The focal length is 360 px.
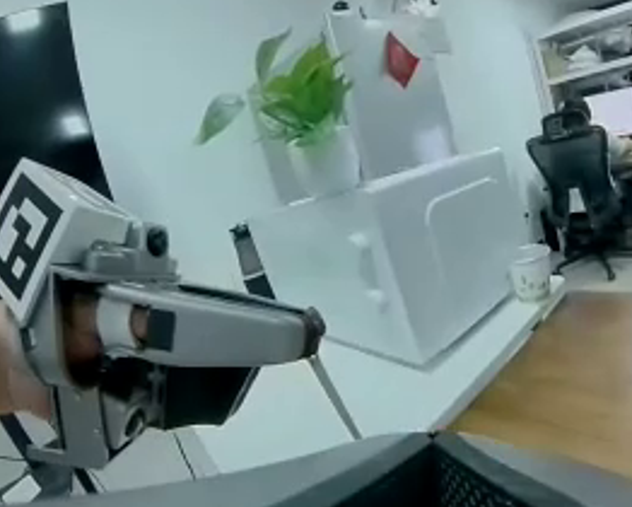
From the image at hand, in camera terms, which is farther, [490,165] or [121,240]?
[490,165]

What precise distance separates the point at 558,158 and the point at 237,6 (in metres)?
1.854

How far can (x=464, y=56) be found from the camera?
1.911m

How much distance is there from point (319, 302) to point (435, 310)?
238mm

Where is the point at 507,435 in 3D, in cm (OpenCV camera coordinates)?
(19.2, 19.7, 32.2)

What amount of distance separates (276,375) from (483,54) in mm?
2354

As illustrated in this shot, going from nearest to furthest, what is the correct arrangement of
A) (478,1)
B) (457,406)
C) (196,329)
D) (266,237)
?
(196,329) → (457,406) → (266,237) → (478,1)

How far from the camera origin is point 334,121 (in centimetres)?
47.3

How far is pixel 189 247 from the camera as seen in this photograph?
1.330 metres

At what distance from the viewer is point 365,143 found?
3.515 feet

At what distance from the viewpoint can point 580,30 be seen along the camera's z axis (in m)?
2.301

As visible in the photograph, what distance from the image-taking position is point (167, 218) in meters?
1.300

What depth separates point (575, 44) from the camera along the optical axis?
2.421 metres

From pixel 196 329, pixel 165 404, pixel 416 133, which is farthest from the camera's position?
pixel 416 133

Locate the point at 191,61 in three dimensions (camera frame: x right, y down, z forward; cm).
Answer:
(-49.1, -69.9, 132.7)

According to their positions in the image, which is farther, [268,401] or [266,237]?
[266,237]

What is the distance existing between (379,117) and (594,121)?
6.789 feet

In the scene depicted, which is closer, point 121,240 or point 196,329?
point 196,329

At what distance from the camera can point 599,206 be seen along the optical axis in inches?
69.19

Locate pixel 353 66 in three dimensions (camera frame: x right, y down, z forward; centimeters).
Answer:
(8.8, -56.0, 104.0)

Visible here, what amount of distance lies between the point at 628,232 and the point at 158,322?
9.951 feet

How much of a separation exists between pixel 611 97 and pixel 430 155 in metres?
1.919

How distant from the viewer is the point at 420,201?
45.6 cm
